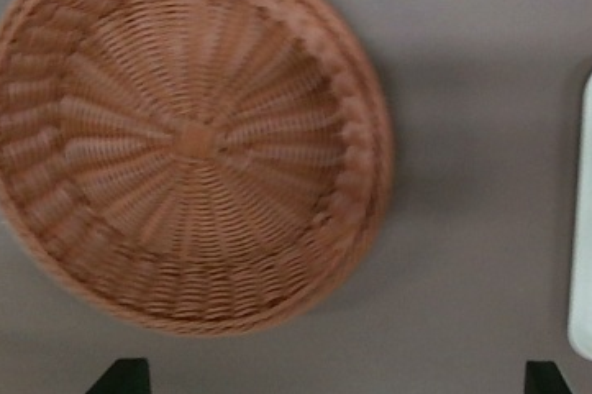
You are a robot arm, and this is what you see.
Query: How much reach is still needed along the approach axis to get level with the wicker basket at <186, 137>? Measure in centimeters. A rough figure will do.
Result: About 33 cm along the axis.
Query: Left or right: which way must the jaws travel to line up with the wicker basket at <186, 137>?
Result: Left, no doubt.
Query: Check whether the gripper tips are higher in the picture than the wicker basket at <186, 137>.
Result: No.
